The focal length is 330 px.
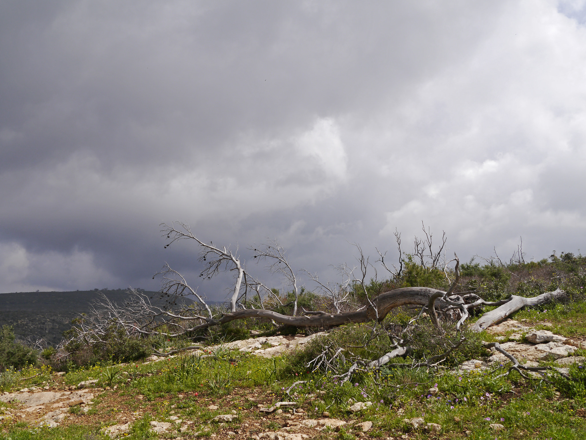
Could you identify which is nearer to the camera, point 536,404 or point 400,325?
point 536,404

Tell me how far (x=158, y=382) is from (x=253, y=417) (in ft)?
10.9

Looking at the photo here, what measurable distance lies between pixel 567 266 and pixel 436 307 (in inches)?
418

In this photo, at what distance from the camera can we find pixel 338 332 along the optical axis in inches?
320

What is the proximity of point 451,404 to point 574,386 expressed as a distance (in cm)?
179

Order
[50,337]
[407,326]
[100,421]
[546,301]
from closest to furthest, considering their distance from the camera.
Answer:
[100,421]
[407,326]
[546,301]
[50,337]

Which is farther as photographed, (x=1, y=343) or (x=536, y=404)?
(x=1, y=343)

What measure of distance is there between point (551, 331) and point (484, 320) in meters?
1.94

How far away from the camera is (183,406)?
5.93 meters

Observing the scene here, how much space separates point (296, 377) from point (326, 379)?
2.79 ft

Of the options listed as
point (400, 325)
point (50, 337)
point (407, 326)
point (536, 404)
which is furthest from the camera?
point (50, 337)

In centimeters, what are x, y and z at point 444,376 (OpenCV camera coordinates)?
(259, 269, 562)

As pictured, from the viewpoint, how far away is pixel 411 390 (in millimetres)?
5391

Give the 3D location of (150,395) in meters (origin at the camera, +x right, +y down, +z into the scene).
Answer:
(-2.91, 3.59, 6.71)

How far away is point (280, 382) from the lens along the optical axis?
6816mm

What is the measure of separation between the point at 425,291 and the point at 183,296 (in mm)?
10319

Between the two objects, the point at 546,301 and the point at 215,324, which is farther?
the point at 215,324

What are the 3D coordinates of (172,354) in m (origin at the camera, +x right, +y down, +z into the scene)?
(-4.14, 4.62, 11.30)

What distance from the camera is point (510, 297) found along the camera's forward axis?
483 inches

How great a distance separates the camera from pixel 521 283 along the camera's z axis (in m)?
13.8

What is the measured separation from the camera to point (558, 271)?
15531mm

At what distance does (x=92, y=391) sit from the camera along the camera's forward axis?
7.64 metres

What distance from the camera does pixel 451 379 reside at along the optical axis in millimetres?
5469
